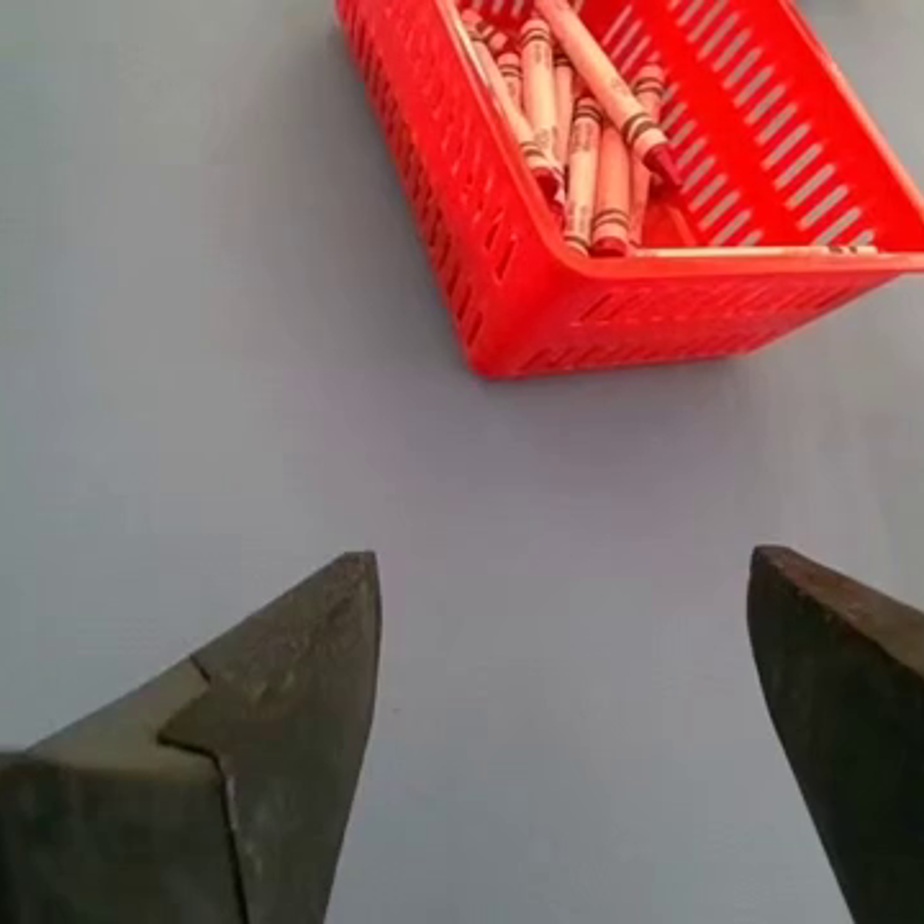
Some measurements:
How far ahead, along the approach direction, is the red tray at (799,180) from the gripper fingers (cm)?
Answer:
Along where the gripper points, the separation between its tips and the red tray at (799,180) is 13.2 cm.
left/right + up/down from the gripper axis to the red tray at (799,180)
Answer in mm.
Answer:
The sideways and vertical offset from the gripper's axis to the red tray at (799,180) is 69 mm to the right and 48 mm up.
